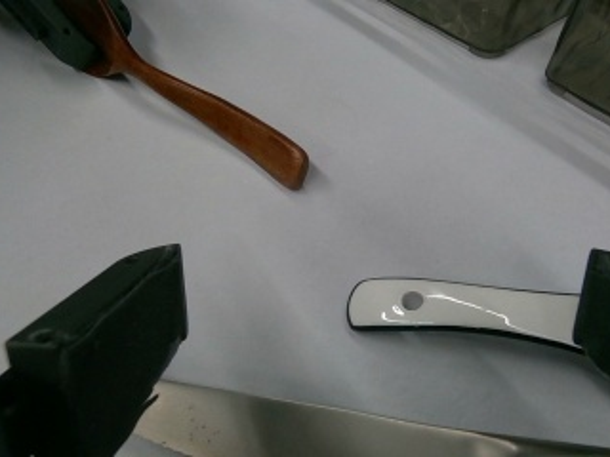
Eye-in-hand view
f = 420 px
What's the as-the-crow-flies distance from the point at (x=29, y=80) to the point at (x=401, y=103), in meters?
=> 0.194 meters
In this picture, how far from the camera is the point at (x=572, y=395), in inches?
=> 4.2 inches
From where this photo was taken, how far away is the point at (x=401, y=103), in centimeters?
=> 18.2 centimeters
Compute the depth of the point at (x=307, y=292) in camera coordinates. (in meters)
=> 0.134 meters
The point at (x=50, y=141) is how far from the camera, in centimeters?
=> 19.5 centimeters
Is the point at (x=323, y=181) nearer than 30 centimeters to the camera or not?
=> Yes
